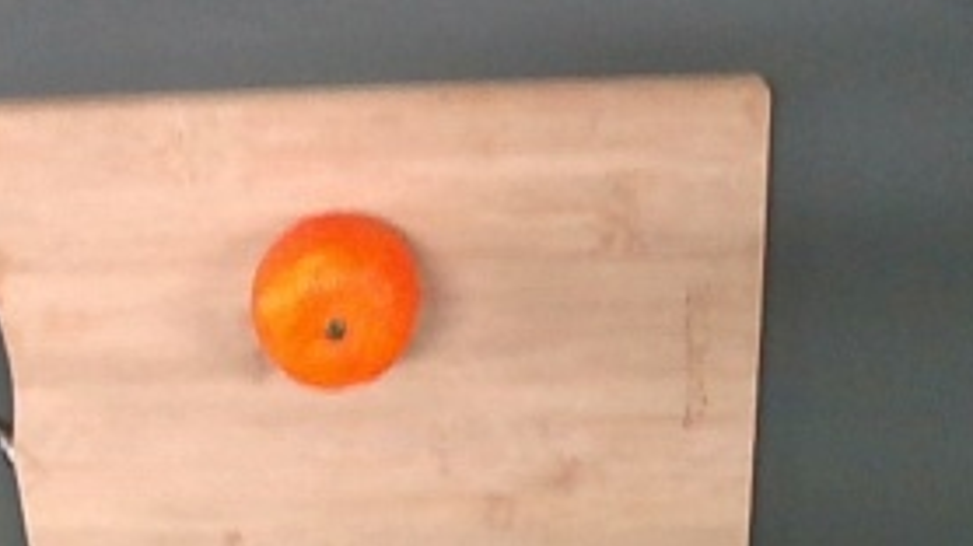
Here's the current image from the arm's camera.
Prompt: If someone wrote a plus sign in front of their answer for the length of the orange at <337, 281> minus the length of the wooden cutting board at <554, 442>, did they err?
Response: yes

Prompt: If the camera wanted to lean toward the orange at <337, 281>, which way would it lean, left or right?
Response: left

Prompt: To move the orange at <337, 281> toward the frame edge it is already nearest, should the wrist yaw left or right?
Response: right

